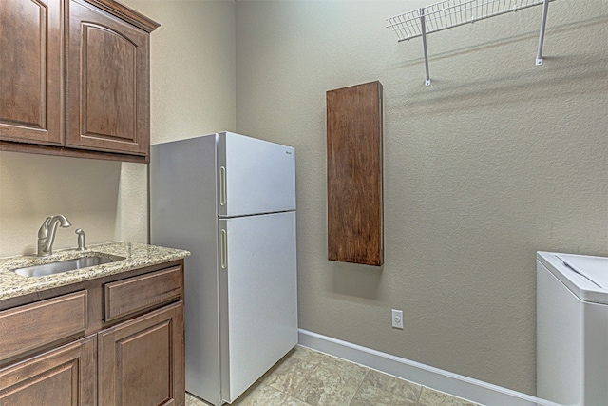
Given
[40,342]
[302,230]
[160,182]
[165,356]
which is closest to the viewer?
[40,342]

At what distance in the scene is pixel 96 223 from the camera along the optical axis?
1743 mm

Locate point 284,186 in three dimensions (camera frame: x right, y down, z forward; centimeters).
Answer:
(-14, -12, 213)

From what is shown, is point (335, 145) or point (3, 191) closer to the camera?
point (3, 191)

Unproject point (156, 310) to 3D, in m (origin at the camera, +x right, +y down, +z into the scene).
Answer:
(-0.74, 0.53, 1.43)

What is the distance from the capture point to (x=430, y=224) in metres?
1.81

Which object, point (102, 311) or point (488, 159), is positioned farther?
point (488, 159)

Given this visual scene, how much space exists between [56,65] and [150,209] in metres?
0.95

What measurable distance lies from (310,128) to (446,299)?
1.53 meters

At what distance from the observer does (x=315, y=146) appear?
7.36 ft

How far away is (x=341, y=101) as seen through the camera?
2.03m

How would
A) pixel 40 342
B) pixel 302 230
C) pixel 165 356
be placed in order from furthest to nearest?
pixel 302 230 → pixel 165 356 → pixel 40 342

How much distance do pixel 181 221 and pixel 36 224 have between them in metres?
0.70

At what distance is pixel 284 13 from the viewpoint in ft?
7.79

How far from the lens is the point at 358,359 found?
2.08 m

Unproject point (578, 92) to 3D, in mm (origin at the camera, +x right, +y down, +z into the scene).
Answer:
(1375, -553, 1443)

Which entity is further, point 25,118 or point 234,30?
point 234,30

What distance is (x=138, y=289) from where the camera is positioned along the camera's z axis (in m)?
1.34

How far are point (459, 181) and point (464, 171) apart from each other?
0.06 metres

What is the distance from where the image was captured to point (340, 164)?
203 centimetres

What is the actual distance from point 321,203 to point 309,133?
565mm

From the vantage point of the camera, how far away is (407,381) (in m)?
1.89

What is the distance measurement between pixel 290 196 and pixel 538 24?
176 cm
